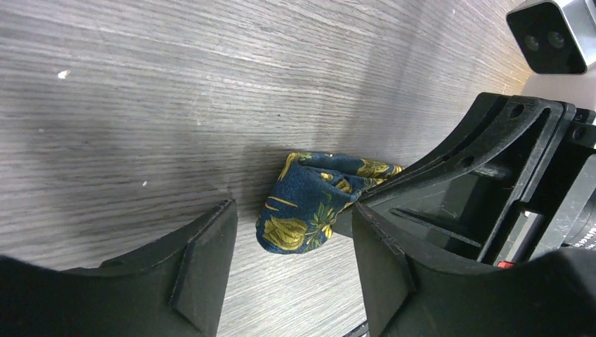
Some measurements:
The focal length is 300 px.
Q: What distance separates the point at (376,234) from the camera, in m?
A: roughly 0.099 m
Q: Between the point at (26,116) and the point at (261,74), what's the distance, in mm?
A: roughly 86 mm
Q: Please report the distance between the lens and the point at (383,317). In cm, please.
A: roughly 9.2 cm
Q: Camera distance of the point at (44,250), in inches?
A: roughly 4.1 in
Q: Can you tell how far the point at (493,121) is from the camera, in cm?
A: roughly 15.6 cm
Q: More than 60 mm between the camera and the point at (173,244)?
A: yep
